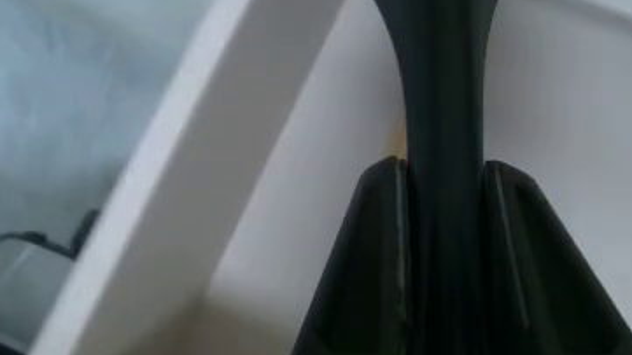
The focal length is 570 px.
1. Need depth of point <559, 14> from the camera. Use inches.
Approx. 18.9 in.
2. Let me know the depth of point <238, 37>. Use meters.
Approx. 0.321 m.
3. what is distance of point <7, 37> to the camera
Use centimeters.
Approx. 106.2 cm.
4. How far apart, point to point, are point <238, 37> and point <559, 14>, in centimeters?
Approx. 30.9 cm.
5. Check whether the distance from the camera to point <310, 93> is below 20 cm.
No.
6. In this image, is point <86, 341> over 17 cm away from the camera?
Yes.
